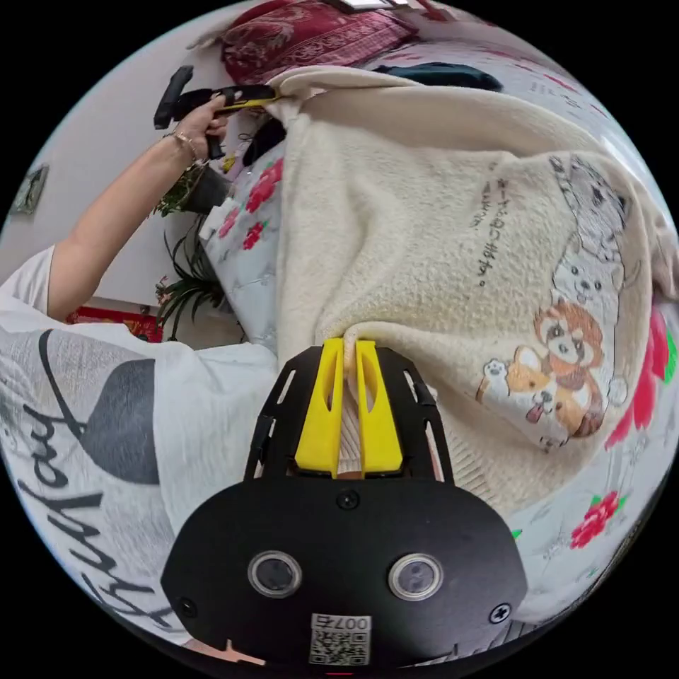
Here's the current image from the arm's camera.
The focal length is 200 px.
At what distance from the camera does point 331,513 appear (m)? about 0.04 meters
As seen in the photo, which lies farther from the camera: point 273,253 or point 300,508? point 273,253
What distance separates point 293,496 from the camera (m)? about 0.04 meters
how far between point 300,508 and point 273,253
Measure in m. about 0.36 meters
